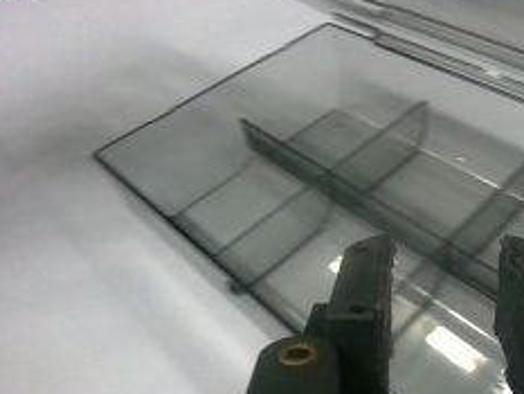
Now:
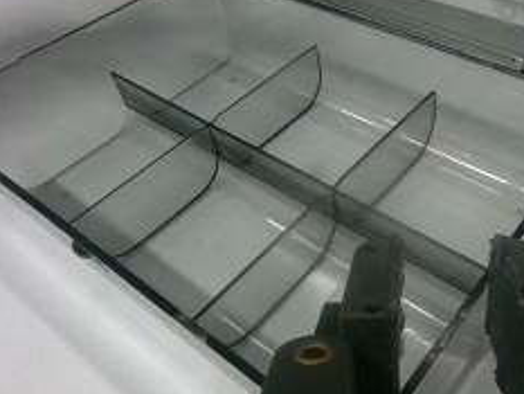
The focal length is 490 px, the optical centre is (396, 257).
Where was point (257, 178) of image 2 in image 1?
[367, 223]
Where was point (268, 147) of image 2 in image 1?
[376, 192]
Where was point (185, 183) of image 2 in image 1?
[303, 224]
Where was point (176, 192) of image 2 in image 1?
[294, 231]
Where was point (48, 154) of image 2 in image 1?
[181, 189]
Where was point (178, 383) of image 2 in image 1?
out of view
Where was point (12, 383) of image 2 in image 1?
out of view
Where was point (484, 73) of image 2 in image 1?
out of view
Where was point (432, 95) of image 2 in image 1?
out of view
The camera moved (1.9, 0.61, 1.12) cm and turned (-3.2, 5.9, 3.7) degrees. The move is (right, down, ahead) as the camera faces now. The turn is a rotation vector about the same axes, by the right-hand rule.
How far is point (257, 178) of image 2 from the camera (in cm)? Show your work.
Same point in image 1: (367, 223)
Lens distortion: small
With the camera's turn undone = (367, 223) rotated by (3.2, -5.9, -3.7) degrees = (313, 198)
Shift in x = 313 - 257 = 56 px
Pixels from centre = 313 - 396 = -83 px
Depth = (focal length * move right - pixels from centre * move ahead) / shift = (490 * 1.9 - (-83) * 1.12) / 56 = (931 - (-92.96)) / 56 = 1023.96 / 56 = 18.3 cm
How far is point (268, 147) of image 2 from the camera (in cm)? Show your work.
Same point in image 1: (376, 192)
Lens distortion: small
With the camera's turn undone = (376, 192) rotated by (3.2, -5.9, -3.7) degrees = (320, 166)
Shift in x = 320 - 268 = 52 px
Pixels from centre = 320 - 396 = -76 px
Depth = (focal length * move right - pixels from centre * move ahead) / shift = (490 * 1.9 - (-76) * 1.12) / 52 = (931 - (-85.12)) / 52 = 1016.12 / 52 = 19.5 cm
